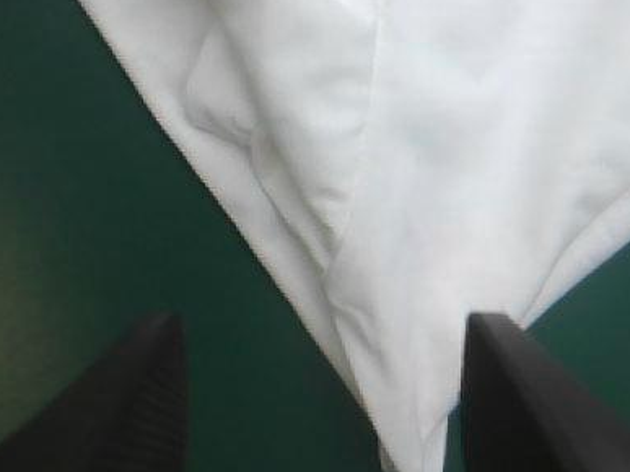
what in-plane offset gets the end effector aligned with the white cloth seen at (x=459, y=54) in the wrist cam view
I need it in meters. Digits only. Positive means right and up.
+0.042, +0.014
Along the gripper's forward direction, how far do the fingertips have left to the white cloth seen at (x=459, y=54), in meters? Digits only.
0.142
